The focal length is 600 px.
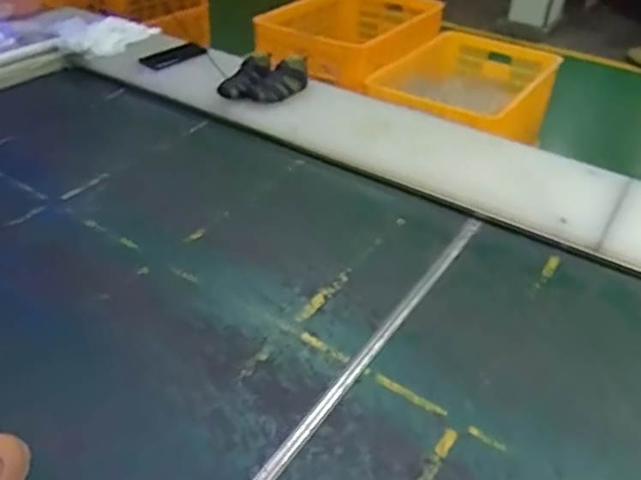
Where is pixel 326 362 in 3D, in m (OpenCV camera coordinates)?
(0.008, 0.165, 0.817)

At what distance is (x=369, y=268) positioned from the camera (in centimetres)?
97.4

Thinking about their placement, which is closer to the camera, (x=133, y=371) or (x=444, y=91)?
(x=133, y=371)

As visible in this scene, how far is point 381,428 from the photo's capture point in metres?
0.742

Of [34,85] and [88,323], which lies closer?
[88,323]

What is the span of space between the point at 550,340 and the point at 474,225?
28.3 cm

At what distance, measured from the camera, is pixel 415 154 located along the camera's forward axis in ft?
4.474

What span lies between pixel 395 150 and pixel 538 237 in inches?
16.79

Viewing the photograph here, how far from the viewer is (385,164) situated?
137.4 centimetres

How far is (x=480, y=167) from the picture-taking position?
1.347 metres

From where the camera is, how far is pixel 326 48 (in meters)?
1.925

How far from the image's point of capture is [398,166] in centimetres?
137.8

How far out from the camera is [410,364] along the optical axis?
32.25 inches

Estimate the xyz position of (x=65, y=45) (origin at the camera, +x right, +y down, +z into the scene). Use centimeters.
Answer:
(-63.8, -48.6, 151.1)

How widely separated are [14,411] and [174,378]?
19.5 cm

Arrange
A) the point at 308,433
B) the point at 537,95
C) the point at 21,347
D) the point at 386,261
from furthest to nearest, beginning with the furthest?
1. the point at 537,95
2. the point at 386,261
3. the point at 21,347
4. the point at 308,433

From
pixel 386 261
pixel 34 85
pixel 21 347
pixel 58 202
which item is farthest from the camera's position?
pixel 34 85

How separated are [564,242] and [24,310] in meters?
0.853

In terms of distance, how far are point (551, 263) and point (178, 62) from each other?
1043mm

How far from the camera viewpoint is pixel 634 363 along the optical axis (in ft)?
2.739

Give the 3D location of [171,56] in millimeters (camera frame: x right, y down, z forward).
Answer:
(-383, -473, 1556)

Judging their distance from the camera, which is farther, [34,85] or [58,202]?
[34,85]

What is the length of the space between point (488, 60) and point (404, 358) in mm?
1610
